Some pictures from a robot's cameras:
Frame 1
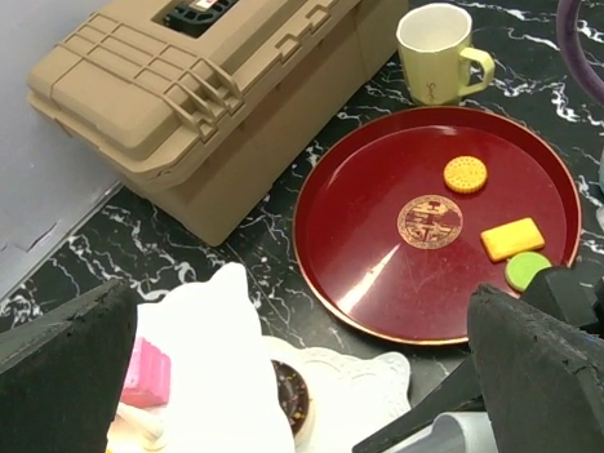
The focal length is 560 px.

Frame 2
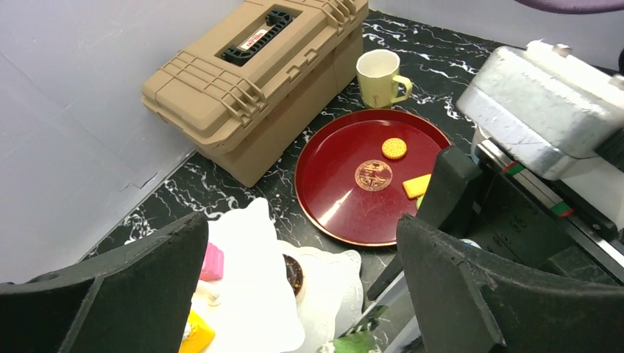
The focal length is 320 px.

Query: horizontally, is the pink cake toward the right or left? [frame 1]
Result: left
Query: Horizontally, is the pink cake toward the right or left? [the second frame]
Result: left
